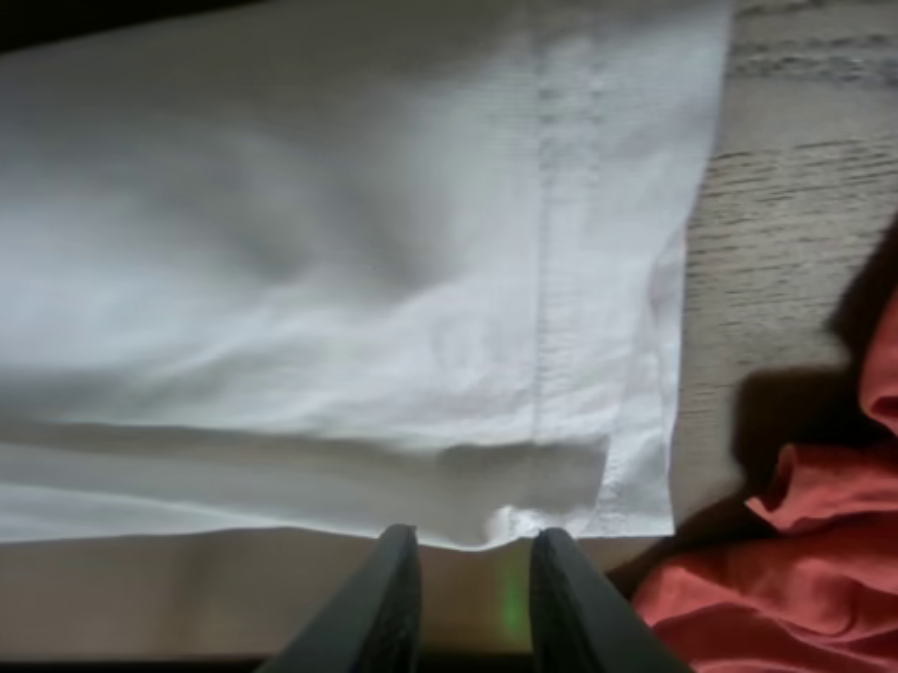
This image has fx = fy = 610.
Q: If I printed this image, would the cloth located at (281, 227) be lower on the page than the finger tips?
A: no
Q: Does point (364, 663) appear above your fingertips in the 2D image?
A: no
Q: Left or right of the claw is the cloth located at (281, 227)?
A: left
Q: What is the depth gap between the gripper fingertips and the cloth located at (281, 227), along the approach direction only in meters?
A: 0.036
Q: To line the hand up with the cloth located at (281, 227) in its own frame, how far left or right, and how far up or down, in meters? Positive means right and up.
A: [-0.035, 0.043]
